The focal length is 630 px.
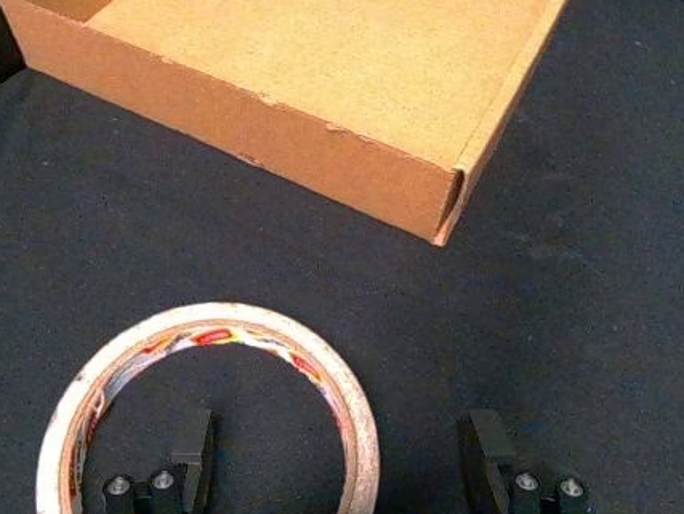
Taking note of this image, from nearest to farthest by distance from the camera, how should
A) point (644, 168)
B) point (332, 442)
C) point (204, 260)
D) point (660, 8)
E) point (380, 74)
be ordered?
point (332, 442) → point (204, 260) → point (644, 168) → point (380, 74) → point (660, 8)

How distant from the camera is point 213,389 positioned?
19.2cm

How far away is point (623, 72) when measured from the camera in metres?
0.280

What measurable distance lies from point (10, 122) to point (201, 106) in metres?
0.087

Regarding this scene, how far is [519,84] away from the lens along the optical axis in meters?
0.218

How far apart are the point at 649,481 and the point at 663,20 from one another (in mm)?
225

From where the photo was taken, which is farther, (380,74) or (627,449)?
(380,74)

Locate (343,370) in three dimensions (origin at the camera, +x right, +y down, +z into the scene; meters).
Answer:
(0.000, 0.034, 0.191)

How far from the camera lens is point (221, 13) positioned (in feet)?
0.953

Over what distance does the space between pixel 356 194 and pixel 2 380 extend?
129 millimetres

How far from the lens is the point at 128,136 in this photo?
9.74 inches

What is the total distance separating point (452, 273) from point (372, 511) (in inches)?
3.31

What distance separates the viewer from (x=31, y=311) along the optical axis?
0.203 m

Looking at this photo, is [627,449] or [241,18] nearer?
[627,449]

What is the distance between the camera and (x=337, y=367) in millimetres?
191

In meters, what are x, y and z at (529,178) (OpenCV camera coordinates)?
(0.072, -0.030, 0.243)

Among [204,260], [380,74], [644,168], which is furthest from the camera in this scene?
[380,74]

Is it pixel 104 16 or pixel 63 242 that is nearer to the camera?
pixel 63 242

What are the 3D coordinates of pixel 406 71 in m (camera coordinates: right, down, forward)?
(0.028, -0.081, 0.273)

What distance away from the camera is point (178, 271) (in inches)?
8.42

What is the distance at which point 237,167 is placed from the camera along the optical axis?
0.240 meters

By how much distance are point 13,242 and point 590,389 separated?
0.651 ft

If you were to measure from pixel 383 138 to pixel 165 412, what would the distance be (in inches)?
5.20
